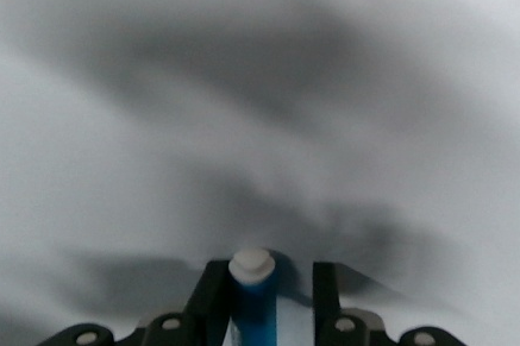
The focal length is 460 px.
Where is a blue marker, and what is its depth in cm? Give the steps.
Pixel: (251, 265)
Edges: (233, 329), (275, 327)
Size in pixels = √((275 - 233)² + (329 - 327)²) = 42 px
Real size ≈ 1.4 cm
Distance = focal length × real size / size in pixels = 460 × 1.4 / 42 = 15.3 cm
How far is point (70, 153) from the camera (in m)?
0.146
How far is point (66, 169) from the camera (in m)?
0.148
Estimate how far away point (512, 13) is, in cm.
13.7
